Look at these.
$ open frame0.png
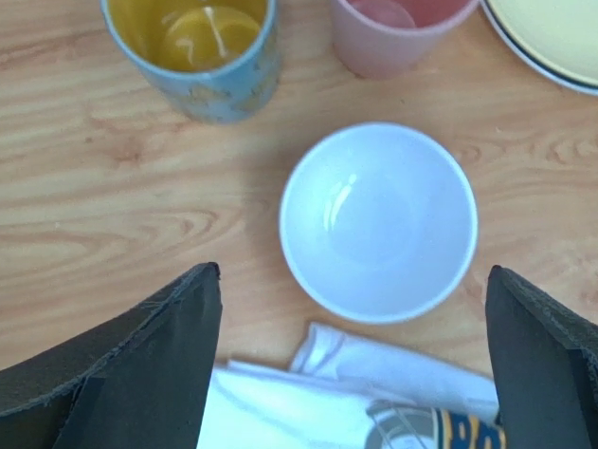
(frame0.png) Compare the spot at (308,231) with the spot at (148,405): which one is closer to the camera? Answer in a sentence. Of the spot at (308,231) and the spot at (148,405), the camera is closer to the spot at (148,405).
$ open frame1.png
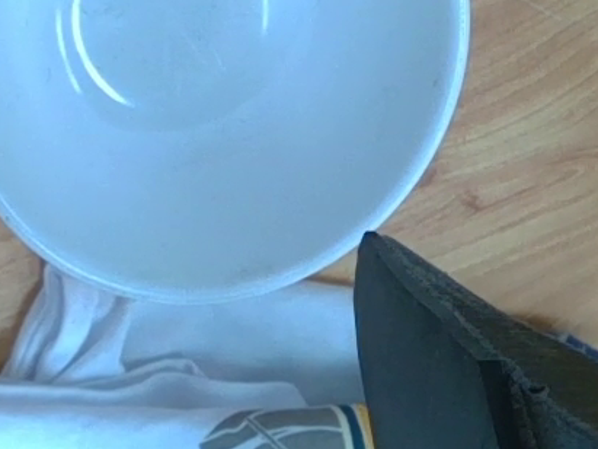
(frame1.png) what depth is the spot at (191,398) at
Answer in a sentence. From the lens, the spot at (191,398) is about 27.4 cm away.
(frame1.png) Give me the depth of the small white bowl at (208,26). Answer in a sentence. The camera depth at the small white bowl at (208,26) is 23.9 cm.
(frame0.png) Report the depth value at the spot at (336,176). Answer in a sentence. Looking through the camera, the spot at (336,176) is about 39.1 cm away.
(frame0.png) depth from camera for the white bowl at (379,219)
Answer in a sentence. The white bowl at (379,219) sits 40.2 cm from the camera.
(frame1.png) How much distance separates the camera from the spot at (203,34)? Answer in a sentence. The estimated depth of the spot at (203,34) from the camera is 23.9 cm.
